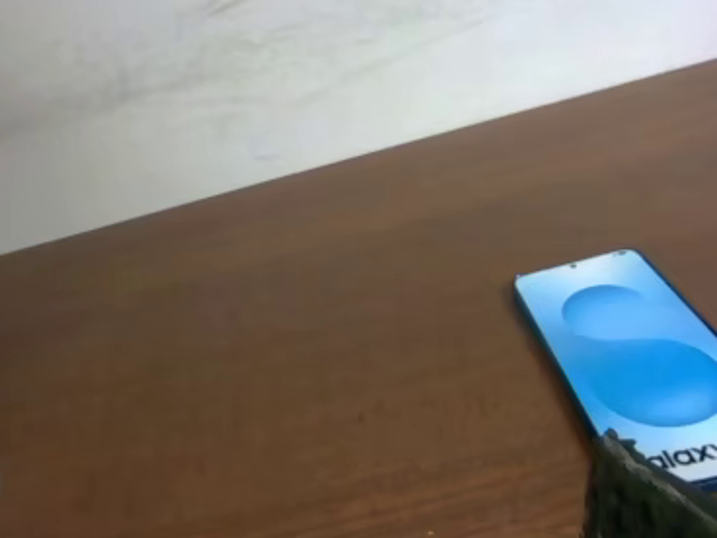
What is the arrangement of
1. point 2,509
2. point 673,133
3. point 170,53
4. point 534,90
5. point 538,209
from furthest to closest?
1. point 534,90
2. point 170,53
3. point 673,133
4. point 538,209
5. point 2,509

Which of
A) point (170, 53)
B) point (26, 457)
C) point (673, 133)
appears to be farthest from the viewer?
point (170, 53)

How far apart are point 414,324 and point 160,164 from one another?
0.343 metres

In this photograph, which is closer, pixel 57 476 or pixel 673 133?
pixel 57 476

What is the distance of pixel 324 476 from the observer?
0.312m

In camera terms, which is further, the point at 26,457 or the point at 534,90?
the point at 534,90

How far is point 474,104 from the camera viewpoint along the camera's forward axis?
61.1 centimetres

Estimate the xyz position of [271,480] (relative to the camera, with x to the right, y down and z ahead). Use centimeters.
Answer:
(-4.4, 10.5, 31.6)

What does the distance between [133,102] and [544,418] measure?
0.458 metres

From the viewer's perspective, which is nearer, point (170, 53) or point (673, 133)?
point (673, 133)

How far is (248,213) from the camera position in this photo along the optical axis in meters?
0.578

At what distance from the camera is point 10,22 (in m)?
0.527

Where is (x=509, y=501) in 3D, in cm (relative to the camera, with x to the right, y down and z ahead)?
(6.4, 9.9, 27.9)

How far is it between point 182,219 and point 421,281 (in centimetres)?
28.4

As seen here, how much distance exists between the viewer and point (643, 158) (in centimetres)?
49.3

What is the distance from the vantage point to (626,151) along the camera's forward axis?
507mm

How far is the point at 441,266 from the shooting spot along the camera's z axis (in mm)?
437

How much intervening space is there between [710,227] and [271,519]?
311mm

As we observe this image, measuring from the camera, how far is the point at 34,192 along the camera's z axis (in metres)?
0.609

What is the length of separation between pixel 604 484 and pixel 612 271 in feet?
0.986

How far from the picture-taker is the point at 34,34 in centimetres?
53.4

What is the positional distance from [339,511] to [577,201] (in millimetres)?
286

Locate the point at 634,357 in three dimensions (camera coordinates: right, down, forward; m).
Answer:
(0.132, 0.043, 0.320)
